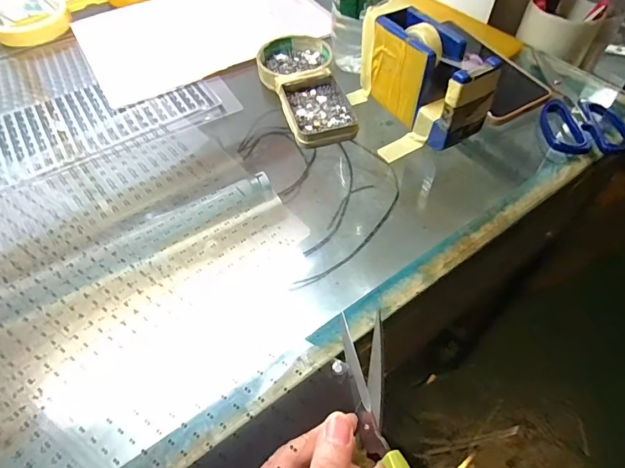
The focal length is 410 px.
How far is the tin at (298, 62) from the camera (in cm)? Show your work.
Opposite edges: (258, 76), (328, 44)
Physical size ≈ 8.6 cm
Size in the image = √((328 − 258)² + (76 − 44)²) = 77 px
Depth = focal length × physical size / size in the image = 410 × 8.6 / 77 = 45.8 cm
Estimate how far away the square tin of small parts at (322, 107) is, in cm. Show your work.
Opposite edges: (306, 74), (330, 144)
Physical size ≈ 7.5 cm
Size in the image = √((330 − 306)² + (144 − 74)²) = 74 px
Depth = focal length × physical size / size in the image = 410 × 7.5 / 74 = 41.6 cm
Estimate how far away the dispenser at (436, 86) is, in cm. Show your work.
Opposite edges: (374, 25), (489, 110)
Physical size ≈ 13.3 cm
Size in the image = √((489 − 374)² + (110 − 25)²) = 143 px
Depth = focal length × physical size / size in the image = 410 × 13.3 / 143 = 38.1 cm
